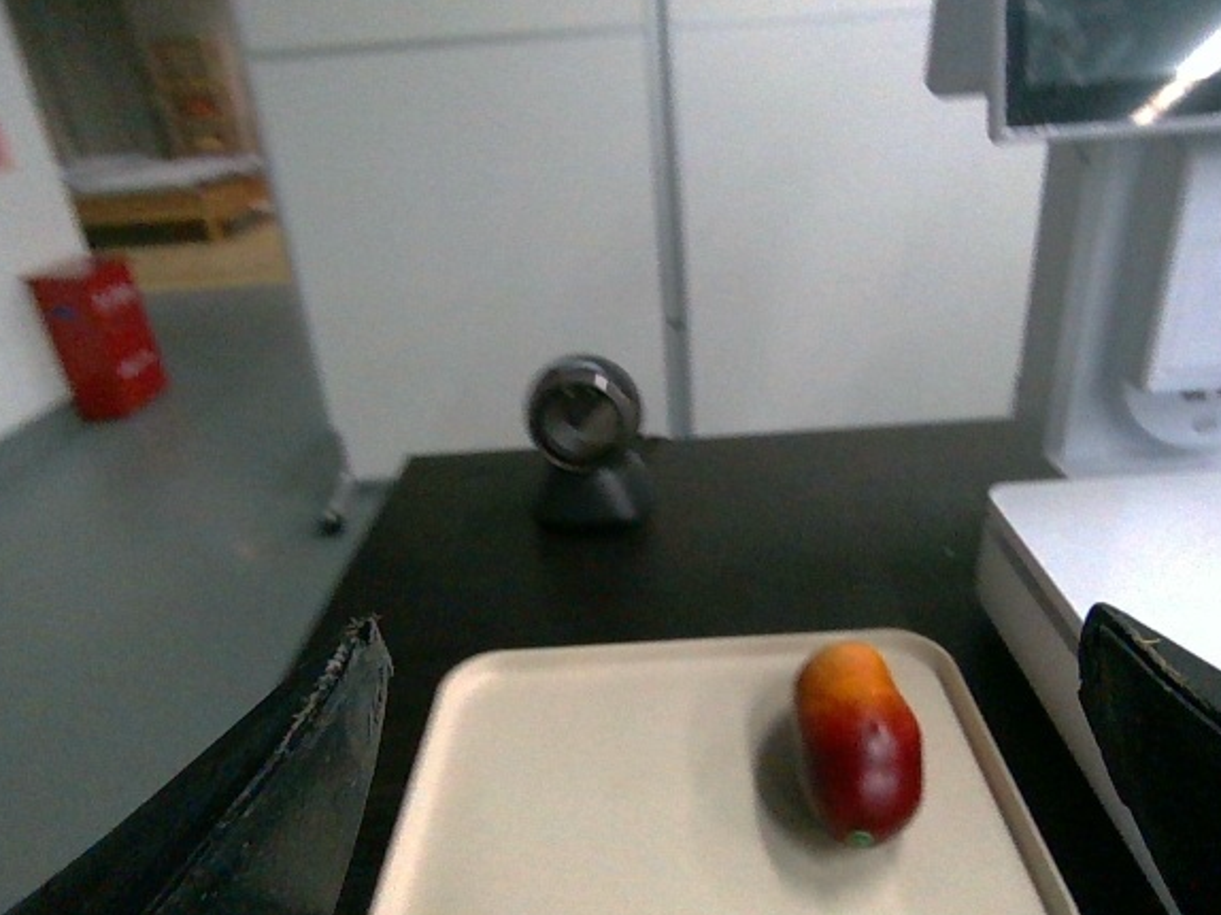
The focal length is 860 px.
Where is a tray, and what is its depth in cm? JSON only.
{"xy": [605, 794], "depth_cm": 44.9}
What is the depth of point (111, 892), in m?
0.063
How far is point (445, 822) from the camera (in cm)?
43.7
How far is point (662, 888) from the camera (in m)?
0.397
